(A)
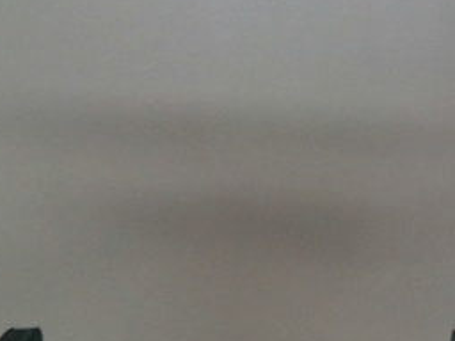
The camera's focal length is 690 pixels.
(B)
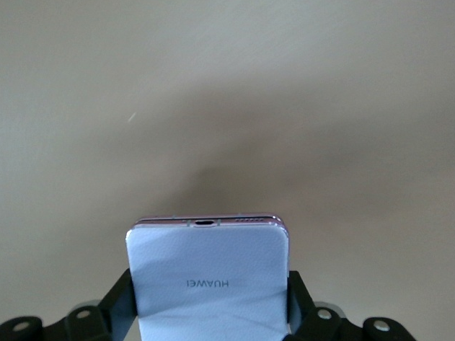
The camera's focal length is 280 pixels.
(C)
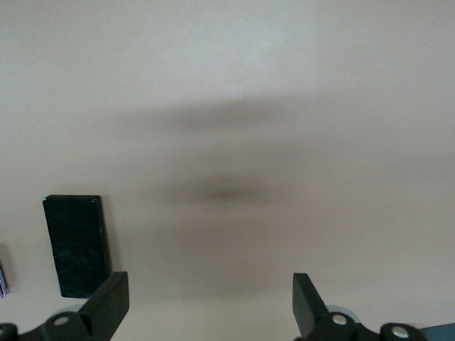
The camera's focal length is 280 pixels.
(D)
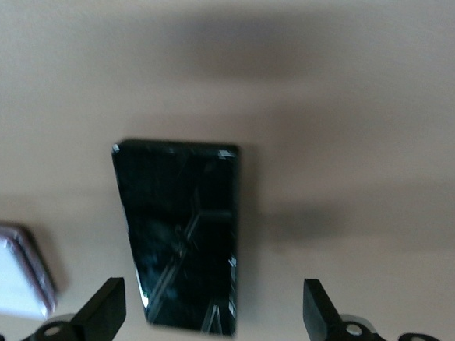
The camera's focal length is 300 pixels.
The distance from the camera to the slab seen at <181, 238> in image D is 18.8 centimetres.
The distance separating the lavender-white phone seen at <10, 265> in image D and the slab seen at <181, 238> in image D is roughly 13.4 centimetres.
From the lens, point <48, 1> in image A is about 56.6 centimetres away.
